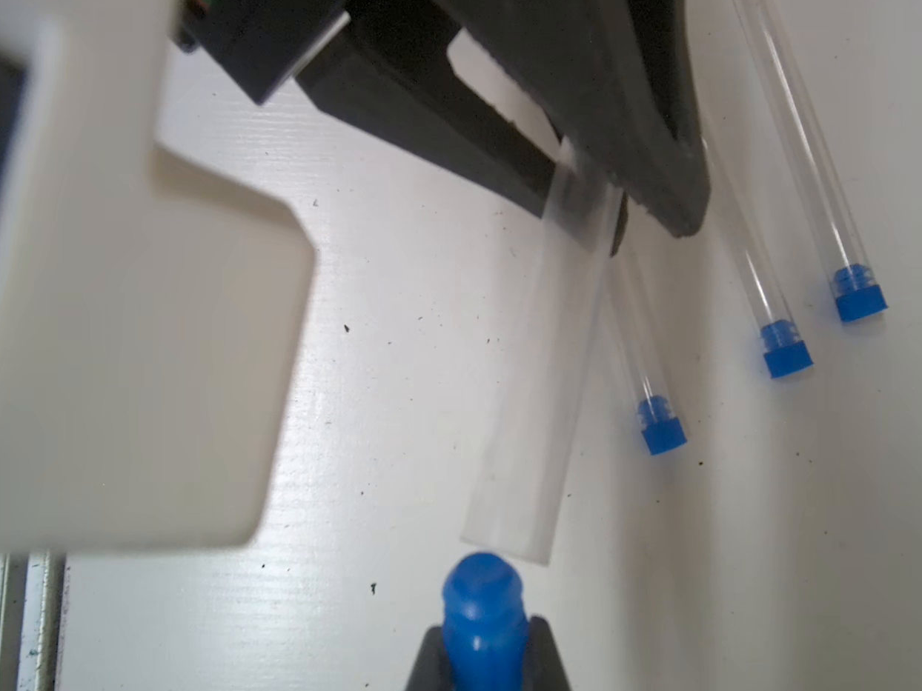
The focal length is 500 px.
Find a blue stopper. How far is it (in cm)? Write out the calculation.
Position in the image: (483, 626)
Edge pixels: (442, 635), (527, 635)
Size in pixels = 527 − 442 = 85 px
Physical size ≈ 1.5 cm
Depth = focal length × physical size ÷ size in pixels = 500 × 1.5 ÷ 85 = 8.8 cm
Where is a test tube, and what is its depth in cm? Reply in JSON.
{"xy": [858, 296], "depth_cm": 20.6}
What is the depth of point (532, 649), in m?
0.09
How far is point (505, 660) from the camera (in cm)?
8.4
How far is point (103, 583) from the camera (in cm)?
20.8
